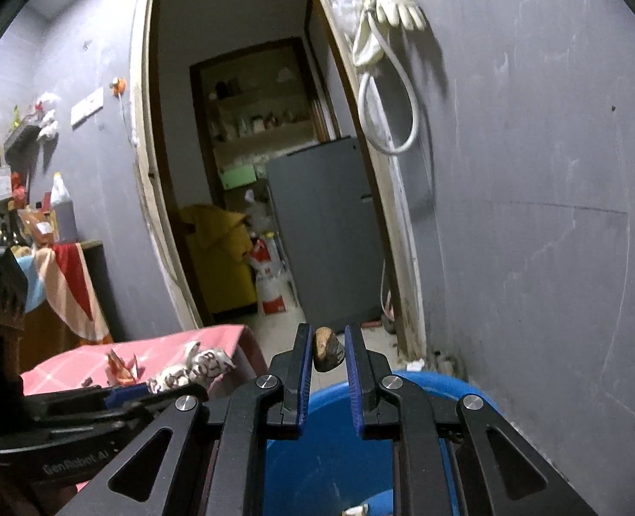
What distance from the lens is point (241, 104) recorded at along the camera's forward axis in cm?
177.7

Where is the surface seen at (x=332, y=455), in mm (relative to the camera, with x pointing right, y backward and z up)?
(18, -295, -275)

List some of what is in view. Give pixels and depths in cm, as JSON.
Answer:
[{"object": "blue bucket", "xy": [327, 462], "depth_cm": 29.0}, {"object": "open doorway", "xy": [258, 190], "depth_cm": 162.5}, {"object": "small brown scrap", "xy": [326, 348], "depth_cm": 11.0}]

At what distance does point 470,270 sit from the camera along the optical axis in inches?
24.62

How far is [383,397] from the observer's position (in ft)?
0.238

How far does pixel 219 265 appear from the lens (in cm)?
163.9

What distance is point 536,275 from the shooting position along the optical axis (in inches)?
14.91

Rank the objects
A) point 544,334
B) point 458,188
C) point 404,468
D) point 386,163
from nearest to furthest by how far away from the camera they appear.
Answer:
point 404,468
point 544,334
point 458,188
point 386,163

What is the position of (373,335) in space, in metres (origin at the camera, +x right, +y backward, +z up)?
(0.252, -1.146, -0.352)

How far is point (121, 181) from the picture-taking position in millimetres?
637

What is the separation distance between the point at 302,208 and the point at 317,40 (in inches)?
54.04

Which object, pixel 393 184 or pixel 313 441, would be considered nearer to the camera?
pixel 313 441

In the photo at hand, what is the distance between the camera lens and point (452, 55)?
39.7 centimetres

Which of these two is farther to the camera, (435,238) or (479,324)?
(435,238)

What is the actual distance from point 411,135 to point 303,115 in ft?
4.870

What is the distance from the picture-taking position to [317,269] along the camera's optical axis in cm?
113.0

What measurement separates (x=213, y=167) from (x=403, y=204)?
1551 millimetres

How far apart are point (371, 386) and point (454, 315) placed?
82.0cm
